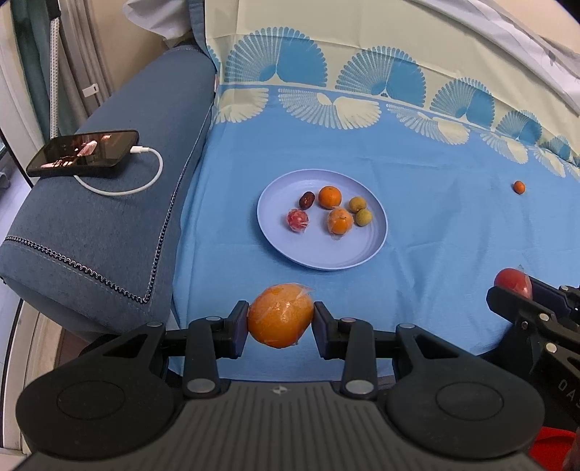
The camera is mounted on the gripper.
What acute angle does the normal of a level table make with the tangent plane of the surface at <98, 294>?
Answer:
32 degrees.
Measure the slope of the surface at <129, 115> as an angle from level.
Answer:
16 degrees.
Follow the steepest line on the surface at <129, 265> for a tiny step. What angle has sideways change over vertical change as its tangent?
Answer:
18 degrees.
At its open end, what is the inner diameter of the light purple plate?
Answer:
18.7 cm.
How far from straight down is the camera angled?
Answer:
36 degrees.
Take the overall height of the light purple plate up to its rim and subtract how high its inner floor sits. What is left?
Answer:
2.0 cm.
